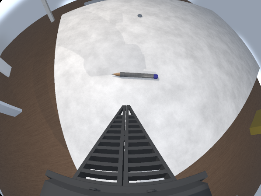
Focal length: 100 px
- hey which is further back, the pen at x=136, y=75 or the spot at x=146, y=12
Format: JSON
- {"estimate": "spot at x=146, y=12"}
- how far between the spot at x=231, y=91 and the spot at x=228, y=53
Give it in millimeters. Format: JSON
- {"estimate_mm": 255}
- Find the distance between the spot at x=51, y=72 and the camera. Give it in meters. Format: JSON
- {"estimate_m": 1.138}
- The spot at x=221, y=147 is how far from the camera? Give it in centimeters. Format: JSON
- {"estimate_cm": 88.5}
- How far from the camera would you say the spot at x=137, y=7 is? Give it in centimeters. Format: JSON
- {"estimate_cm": 36.7}
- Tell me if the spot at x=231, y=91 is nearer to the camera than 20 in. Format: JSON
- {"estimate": true}
